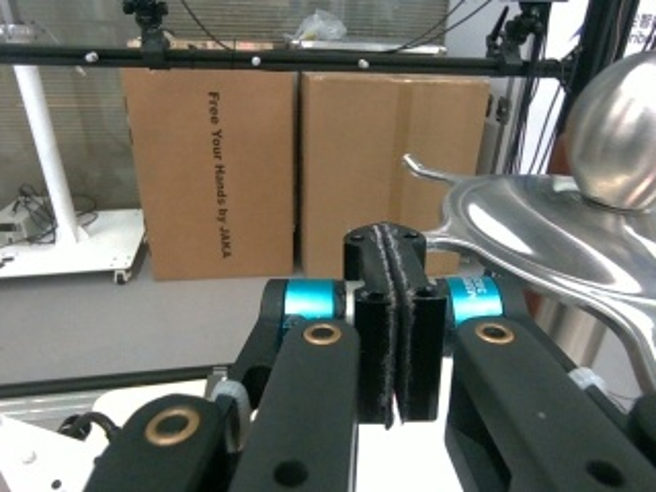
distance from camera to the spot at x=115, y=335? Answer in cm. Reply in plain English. Roughly 166 cm.
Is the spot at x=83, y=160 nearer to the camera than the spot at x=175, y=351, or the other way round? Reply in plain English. Pretty sure it's the spot at x=175, y=351.
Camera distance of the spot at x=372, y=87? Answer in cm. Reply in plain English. About 167 cm from the camera.
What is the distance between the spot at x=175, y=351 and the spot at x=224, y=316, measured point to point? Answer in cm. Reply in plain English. They're about 24 cm apart.
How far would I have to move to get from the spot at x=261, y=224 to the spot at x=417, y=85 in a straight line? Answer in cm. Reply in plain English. About 85 cm.
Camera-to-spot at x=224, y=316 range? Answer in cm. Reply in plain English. Depth: 177 cm.
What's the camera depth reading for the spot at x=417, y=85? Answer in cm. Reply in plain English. It's 171 cm away.
